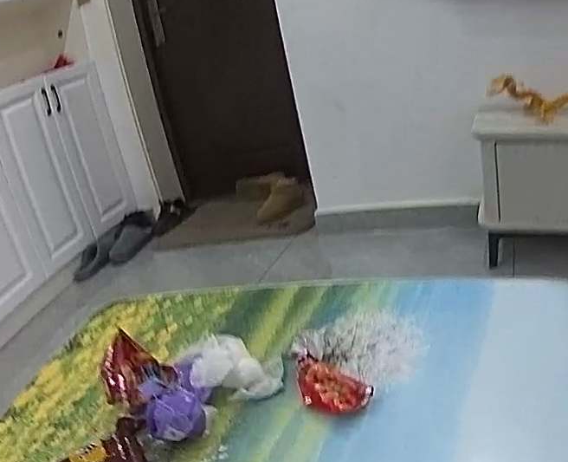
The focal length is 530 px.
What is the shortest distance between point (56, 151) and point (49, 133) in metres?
0.093

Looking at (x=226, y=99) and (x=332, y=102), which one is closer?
(x=332, y=102)

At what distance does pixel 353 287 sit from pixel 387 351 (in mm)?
125

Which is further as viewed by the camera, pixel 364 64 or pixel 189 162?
pixel 189 162

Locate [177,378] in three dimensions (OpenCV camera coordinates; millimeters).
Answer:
(-92, 120, 436)

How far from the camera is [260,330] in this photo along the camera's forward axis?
514mm

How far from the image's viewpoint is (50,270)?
218.9 centimetres

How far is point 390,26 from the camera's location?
5.193 ft

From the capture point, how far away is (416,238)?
1745 mm

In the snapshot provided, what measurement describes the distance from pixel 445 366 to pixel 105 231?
2374 millimetres

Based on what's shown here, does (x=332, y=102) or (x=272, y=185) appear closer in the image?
(x=332, y=102)

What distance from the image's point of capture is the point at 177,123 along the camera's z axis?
2.734m

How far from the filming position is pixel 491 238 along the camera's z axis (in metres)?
1.435

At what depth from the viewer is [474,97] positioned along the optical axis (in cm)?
157.0

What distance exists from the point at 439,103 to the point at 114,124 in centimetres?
164.3

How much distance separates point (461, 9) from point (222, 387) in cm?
143.0

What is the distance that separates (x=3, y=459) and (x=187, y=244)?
183.8 cm

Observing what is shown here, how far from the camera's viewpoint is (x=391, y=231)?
185.6 cm

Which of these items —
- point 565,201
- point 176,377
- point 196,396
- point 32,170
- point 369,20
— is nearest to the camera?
point 196,396

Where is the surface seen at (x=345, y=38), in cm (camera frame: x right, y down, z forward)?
(16.6, -63.4, 165.6)

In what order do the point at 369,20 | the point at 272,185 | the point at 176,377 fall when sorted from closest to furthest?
the point at 176,377 → the point at 369,20 → the point at 272,185

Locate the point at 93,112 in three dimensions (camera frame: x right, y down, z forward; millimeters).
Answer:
(-940, -627, 2482)

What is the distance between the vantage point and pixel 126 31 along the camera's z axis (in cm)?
248.4
